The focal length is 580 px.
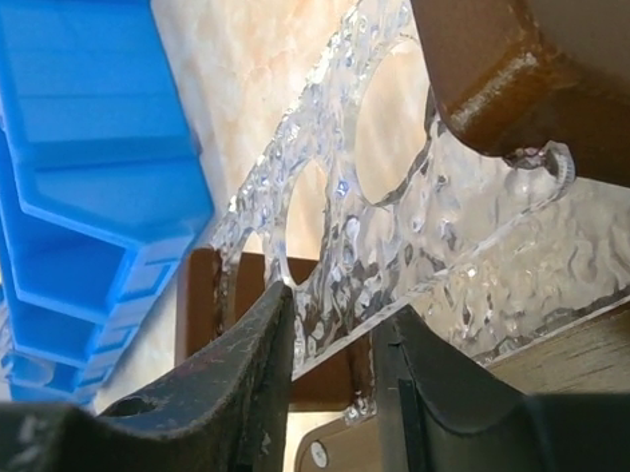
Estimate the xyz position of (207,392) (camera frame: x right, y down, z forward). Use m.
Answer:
(-0.014, 0.021, 0.080)

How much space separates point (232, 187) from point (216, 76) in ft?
0.227

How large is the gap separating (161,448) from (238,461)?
2.7 cm

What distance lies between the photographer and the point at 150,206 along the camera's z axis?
36.2cm

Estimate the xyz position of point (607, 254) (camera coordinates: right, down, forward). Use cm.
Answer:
(7.3, 0.5, 14.0)

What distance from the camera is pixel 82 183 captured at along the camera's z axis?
350mm

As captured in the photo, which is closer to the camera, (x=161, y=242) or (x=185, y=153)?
(x=161, y=242)

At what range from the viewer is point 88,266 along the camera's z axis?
0.467m

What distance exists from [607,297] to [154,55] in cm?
36.7

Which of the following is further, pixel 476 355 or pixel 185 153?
pixel 185 153

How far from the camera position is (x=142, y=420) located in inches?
2.65

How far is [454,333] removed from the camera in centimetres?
18.8

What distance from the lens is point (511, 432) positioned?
40 mm

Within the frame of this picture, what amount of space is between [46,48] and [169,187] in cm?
12.1

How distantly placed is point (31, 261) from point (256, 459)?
16.79 inches

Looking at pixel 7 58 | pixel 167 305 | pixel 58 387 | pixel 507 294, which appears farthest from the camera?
pixel 58 387

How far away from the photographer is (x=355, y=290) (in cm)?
13.0

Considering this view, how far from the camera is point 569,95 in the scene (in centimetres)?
7.6

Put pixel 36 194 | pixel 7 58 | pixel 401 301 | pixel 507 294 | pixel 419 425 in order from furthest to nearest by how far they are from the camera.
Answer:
pixel 7 58
pixel 36 194
pixel 507 294
pixel 401 301
pixel 419 425

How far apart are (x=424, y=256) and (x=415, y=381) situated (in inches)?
1.25

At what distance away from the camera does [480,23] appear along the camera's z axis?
7.8 cm

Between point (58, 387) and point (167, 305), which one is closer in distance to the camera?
point (167, 305)

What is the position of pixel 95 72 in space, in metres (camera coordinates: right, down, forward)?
(-0.145, -0.109, 0.388)
